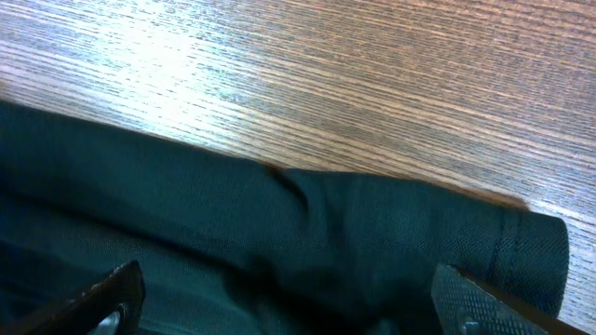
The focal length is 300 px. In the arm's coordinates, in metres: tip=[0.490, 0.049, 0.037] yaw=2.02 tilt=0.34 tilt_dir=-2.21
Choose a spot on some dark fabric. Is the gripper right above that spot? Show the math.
Dark fabric: pixel (280, 251)
Spot straight below the gripper: (311, 231)
Error right in the picture ≈ -0.014 m
Error up in the picture ≈ -0.011 m
Picture right, in the arm's axes = (cos(yaw), sin(yaw)) = (cos(2.02), sin(2.02)) = (-0.434, 0.901)
Picture up, in the arm's axes = (-sin(yaw), cos(yaw)) = (-0.901, -0.434)
Move = error right * picture right + error up * picture up = -0.014 * (-0.434, 0.901) + (-0.011) * (-0.901, -0.434) = (0.016, -0.008) m
New position = tip + move = (0.490, 0.049) + (0.016, -0.008) = (0.506, 0.041) m
Length of the move = sqrt(0.016^2 + (-0.008)^2) = 0.018 m
Lined up (within 0.02 m)? 0.018 < 0.02, so yes
